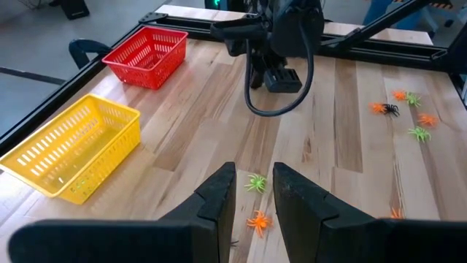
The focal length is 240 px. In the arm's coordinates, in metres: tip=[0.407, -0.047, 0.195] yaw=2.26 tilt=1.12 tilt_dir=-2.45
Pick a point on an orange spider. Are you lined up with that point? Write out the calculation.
Orange spider: at (258, 220)
Spot straight below the gripper: below the image
Offset right in the image ≈ 0.016 m
Offset up in the image ≈ 0.067 m
Image right, in the arm's axes = (cos(yaw), sin(yaw)) = (cos(2.26), sin(2.26)) = (-0.636, 0.772)
Image up, in the arm's axes = (-sin(yaw), cos(yaw)) = (-0.772, -0.636)
Move = offset right · image right + offset up · image up = 0.016 · (-0.636, 0.772) + 0.067 · (-0.772, -0.636) = (-0.062, -0.030) m
Target = tip + move = (0.407, -0.047) + (-0.062, -0.030) = (0.345, -0.077) m
Length of the move = √((-0.062)² + (-0.030)²) = 0.069 m
Lined up (within 0.02 m)? 0.069 ≥ 0.02, so no
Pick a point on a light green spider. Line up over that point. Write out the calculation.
Light green spider: at (255, 182)
Spot straight below the gripper: below the image
Offset right in the image ≈ 0.015 m
Offset up in the image ≈ 0.121 m
Image right, in the arm's axes = (cos(yaw), sin(yaw)) = (cos(2.26), sin(2.26)) = (-0.636, 0.772)
Image up, in the arm's axes = (-sin(yaw), cos(yaw)) = (-0.772, -0.636)
Move = offset right · image right + offset up · image up = 0.015 · (-0.636, 0.772) + 0.121 · (-0.772, -0.636) = (-0.103, -0.065) m
Target = tip + move = (0.407, -0.047) + (-0.103, -0.065) = (0.304, -0.112) m
Length of the move = √((-0.103)² + (-0.065)²) = 0.122 m
Lined up before the move (within 0.02 m)? 0.122 ≥ 0.02, so no
